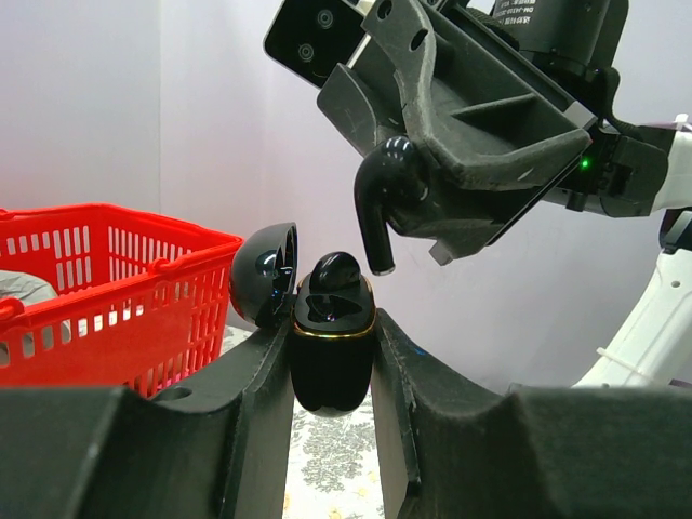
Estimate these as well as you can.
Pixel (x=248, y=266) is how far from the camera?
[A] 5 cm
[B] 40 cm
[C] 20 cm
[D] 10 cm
D
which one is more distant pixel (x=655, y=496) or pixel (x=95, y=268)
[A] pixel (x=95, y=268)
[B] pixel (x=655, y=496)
A
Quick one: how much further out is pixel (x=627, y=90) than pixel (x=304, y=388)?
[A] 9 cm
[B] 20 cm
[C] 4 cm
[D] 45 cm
D
